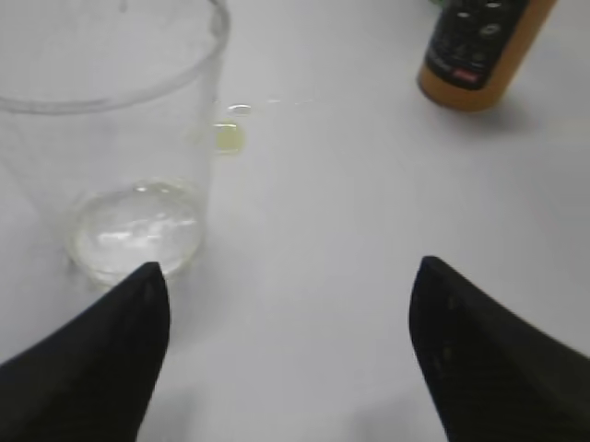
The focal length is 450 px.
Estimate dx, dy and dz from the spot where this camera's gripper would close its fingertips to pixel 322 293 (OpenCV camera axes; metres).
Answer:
(0.011, 0.009, 0.052)

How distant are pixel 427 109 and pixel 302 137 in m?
0.074

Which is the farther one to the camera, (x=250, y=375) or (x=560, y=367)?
(x=250, y=375)

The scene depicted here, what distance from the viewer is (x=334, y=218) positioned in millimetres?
197

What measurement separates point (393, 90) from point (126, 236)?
17.5 cm

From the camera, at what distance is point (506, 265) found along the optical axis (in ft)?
0.610

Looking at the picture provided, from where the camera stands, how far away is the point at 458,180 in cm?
21.6

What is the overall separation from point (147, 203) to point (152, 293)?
1.61 inches

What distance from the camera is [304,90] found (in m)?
0.257

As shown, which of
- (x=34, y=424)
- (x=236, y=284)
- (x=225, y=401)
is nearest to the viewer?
(x=34, y=424)

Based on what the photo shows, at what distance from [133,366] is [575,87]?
28.5 centimetres

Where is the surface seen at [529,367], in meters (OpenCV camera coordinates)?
(0.037, 0.026, 0.072)

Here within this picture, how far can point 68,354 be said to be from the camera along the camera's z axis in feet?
0.251

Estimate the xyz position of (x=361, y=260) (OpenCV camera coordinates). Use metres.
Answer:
(0.026, 0.023, 0.184)

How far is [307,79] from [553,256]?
0.514 ft

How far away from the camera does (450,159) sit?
225 mm

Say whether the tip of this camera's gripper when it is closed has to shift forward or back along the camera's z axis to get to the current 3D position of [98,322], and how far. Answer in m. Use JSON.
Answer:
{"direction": "back", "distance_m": 0.034}

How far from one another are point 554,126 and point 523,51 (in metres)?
0.051

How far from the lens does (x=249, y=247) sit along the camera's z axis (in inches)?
7.29

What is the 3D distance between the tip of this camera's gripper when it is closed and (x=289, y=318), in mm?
48

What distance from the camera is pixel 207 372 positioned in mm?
152

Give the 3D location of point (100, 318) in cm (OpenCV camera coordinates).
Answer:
(-3.8, 2.2, 8.9)

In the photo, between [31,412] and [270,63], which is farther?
[270,63]

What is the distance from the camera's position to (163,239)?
6.25 inches

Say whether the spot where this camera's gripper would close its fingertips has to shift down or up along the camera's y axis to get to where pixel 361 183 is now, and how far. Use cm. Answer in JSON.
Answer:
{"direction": "up", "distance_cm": 3.5}

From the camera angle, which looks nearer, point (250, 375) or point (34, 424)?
point (34, 424)

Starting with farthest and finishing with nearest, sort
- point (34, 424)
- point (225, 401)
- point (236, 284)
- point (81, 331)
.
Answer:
point (236, 284)
point (225, 401)
point (81, 331)
point (34, 424)
